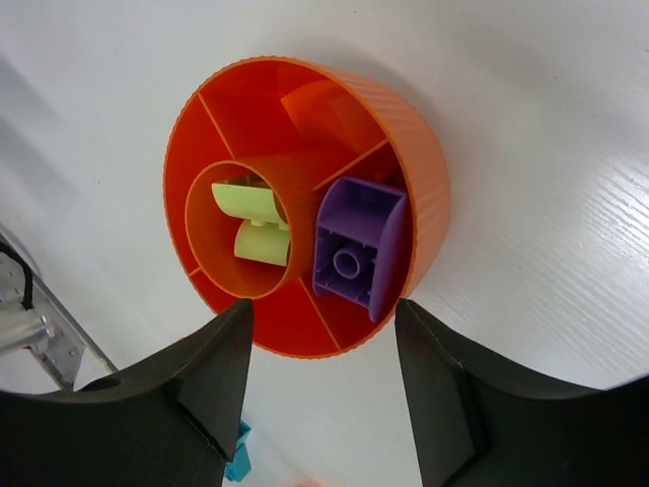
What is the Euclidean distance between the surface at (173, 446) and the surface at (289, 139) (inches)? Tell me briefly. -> My estimate is 7.8 inches.
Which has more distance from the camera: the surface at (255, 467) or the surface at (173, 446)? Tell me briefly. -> The surface at (255, 467).
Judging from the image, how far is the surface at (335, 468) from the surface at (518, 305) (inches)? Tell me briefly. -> approx 8.9 inches
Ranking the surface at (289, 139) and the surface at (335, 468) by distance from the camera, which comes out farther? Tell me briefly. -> My answer is the surface at (335, 468).
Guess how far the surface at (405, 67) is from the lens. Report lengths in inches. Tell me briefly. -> Around 9.2 inches.
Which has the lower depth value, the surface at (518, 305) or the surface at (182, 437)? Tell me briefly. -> Looks like the surface at (182, 437).
